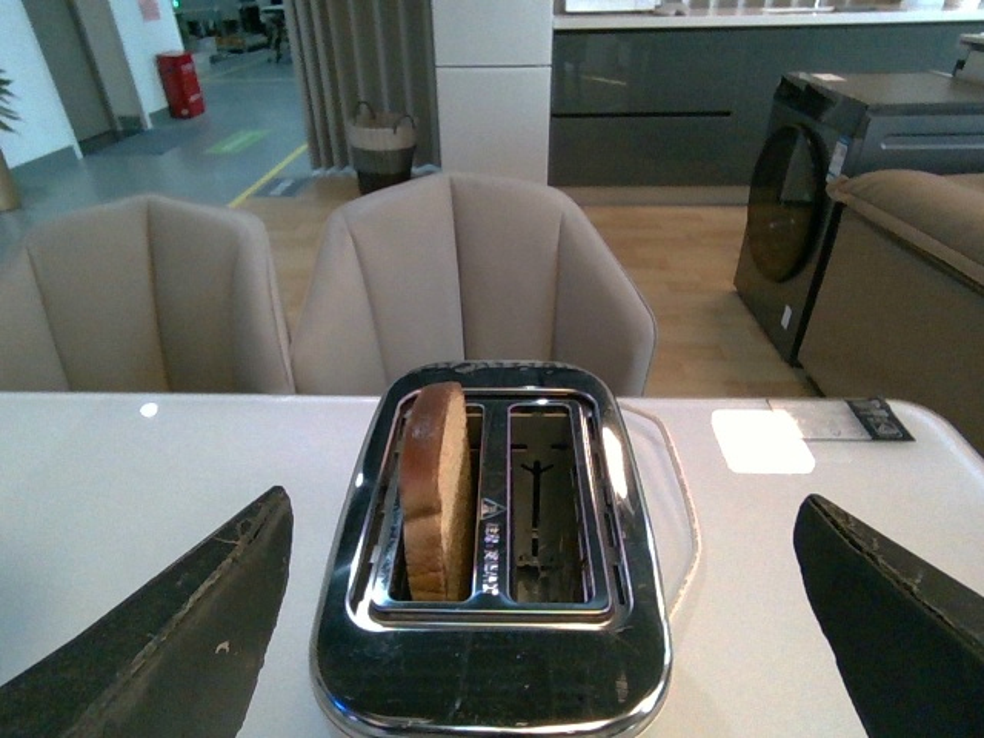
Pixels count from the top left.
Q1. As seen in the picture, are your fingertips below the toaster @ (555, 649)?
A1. no

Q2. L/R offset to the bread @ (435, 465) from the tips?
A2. 0.033m to the left

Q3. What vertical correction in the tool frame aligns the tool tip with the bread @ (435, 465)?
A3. 0.099m down

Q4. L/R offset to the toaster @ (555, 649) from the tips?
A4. 0.017m to the right

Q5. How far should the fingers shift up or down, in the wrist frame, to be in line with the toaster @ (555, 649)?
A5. 0.142m down

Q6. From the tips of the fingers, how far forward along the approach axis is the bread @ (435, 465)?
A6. 0.137m

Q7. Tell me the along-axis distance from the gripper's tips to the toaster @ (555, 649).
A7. 0.077m

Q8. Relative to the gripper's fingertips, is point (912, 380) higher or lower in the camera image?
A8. higher

